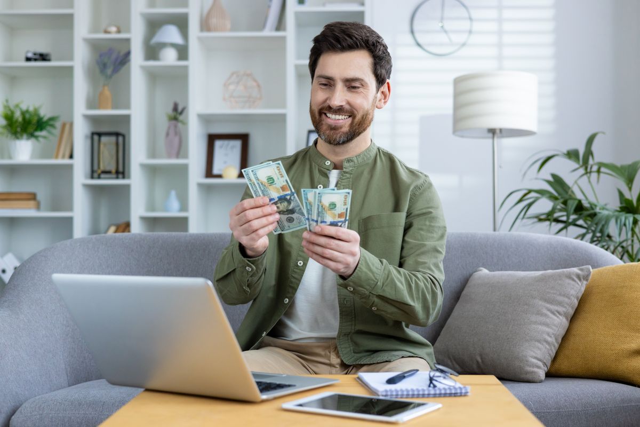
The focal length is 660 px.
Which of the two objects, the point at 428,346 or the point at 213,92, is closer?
the point at 428,346

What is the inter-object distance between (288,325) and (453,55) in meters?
2.81

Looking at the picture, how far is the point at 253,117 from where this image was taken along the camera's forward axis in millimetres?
4215

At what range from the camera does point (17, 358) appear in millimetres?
1751

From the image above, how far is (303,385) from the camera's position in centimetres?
108

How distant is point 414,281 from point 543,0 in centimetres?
310

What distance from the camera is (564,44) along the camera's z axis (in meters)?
3.99

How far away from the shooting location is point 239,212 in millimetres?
1410

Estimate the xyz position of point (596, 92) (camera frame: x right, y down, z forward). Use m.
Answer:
(1.66, -0.72, 3.96)

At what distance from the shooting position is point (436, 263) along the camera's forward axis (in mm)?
1631

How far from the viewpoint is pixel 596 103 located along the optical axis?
3959 mm

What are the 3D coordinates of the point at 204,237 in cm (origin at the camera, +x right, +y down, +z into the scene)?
(-39, 8, 225)

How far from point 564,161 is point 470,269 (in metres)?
2.01

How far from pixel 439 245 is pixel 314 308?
36 cm

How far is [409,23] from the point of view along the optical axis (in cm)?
408

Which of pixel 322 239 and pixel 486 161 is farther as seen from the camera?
pixel 486 161

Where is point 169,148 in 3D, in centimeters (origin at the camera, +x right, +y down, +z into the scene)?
(-95, -41, 417)

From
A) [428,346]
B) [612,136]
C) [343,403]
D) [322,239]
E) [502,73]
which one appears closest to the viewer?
[343,403]

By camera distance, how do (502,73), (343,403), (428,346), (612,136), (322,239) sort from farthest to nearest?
(612,136) → (502,73) → (428,346) → (322,239) → (343,403)

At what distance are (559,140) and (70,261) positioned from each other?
2.97m

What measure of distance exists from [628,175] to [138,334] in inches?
94.8

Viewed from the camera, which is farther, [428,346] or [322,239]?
[428,346]

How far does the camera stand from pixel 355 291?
56.1 inches
